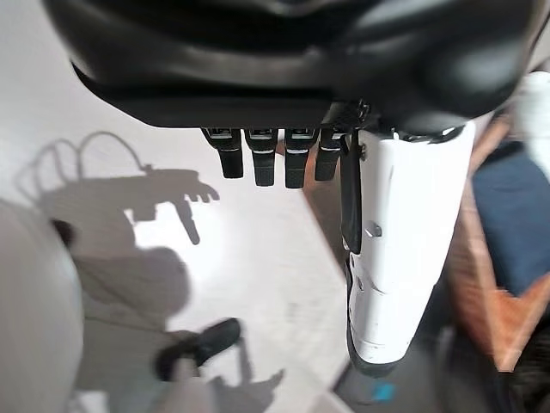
camera-to-point 177,200 distance: 56.4 cm
range point 177,200 to point 163,277: 15.8 cm
sensor-to-point 163,277 distance: 55.8 cm
est. distance point 170,184 to point 176,254: 14.2 cm
point 43,91 to point 116,320 dist: 43.3 cm
